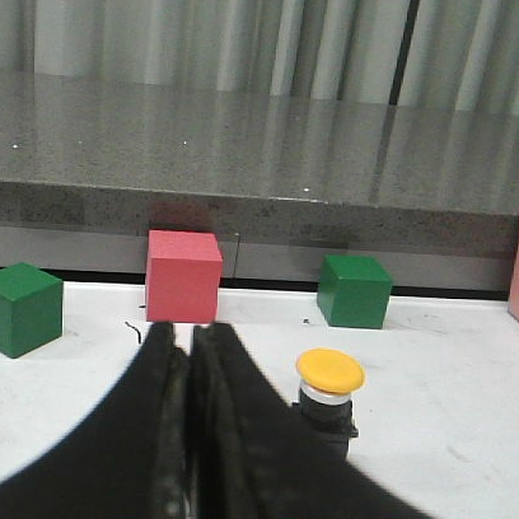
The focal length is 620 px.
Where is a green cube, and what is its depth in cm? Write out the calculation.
Position in the image: (17, 298)
Edges: (17, 263), (17, 356)
Size in the image = 356 - 263 = 93 px
Actual size ≈ 7.3 cm
Depth = focal length × actual size / size in the image = 620 × 7.3 / 93 = 48.7 cm
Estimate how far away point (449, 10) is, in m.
1.171
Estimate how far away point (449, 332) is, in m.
0.563
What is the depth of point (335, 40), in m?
1.159
